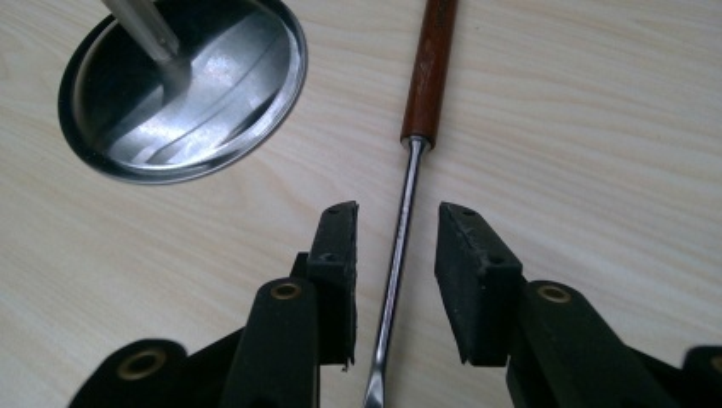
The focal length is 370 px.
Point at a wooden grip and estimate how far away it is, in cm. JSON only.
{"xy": [424, 101], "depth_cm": 17.9}
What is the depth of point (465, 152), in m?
0.185
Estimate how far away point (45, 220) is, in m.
0.191
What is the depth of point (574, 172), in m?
0.176
